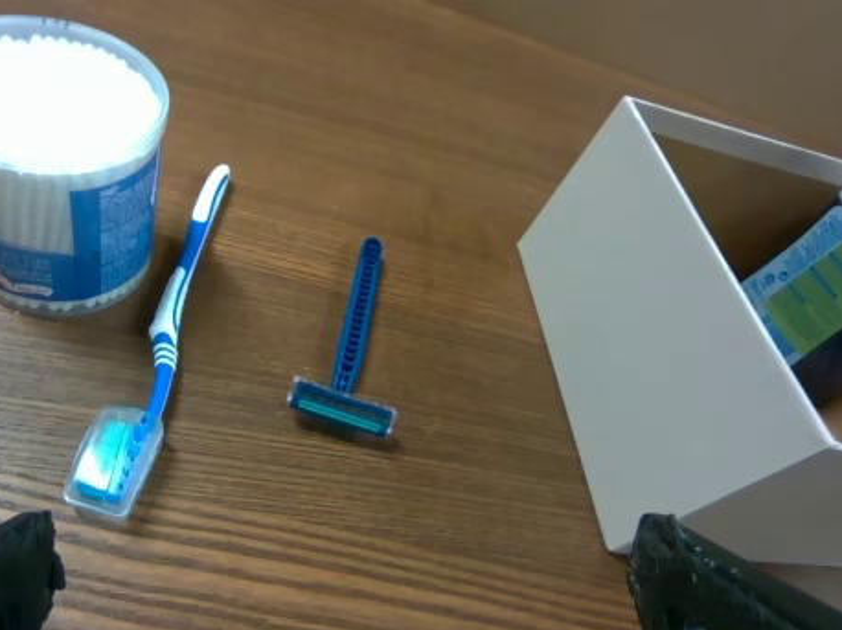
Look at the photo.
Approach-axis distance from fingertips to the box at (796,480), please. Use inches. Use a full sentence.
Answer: The approach-axis offset between the TCP and the box at (796,480) is 3.1 inches.
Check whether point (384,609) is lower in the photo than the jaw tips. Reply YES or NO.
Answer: YES.
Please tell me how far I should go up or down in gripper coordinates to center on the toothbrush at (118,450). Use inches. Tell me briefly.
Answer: The gripper should go 2.0 inches down.
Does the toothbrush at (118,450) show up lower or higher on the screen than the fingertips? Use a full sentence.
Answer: The toothbrush at (118,450) is higher in the image.
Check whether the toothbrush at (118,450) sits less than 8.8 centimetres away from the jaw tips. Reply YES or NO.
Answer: NO.
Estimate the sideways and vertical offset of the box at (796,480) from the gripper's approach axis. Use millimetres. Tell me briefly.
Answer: Shift 143 millimetres to the right and 53 millimetres down.
